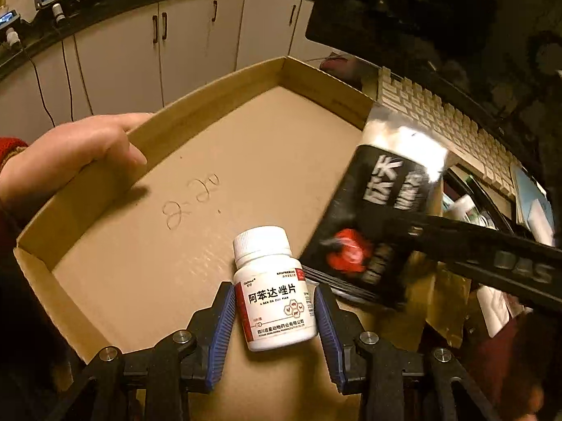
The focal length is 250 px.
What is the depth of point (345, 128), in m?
0.235
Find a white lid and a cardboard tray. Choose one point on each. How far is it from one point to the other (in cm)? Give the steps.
White lid: at (257, 242), depth ≈ 11.8 cm
Cardboard tray: at (118, 256), depth ≈ 13.4 cm
Offset in the image plane ≈ 8.9 cm
Depth offset = 13.4 - 11.8 = 1.6 cm
Total distance = √(offset in the image plane² + depth offset²) = √(8.9² + 1.6²) = 9.0 cm
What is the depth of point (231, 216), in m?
0.162
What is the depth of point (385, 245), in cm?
12.8
